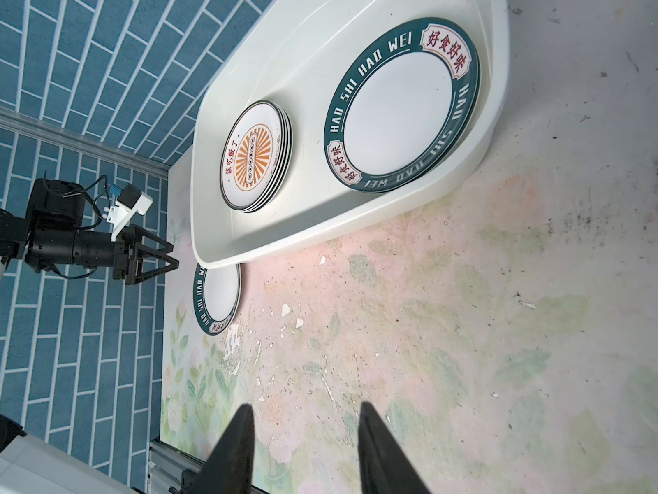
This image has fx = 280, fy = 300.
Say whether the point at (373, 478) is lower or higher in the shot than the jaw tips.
The point at (373, 478) is lower in the shot.
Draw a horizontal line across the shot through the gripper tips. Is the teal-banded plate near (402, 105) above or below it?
In the shot, the teal-banded plate near (402, 105) is above the gripper tips.
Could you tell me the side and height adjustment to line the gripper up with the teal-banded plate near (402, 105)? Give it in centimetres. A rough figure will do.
12 centimeters to the right and 9 centimeters up in the gripper's own frame.
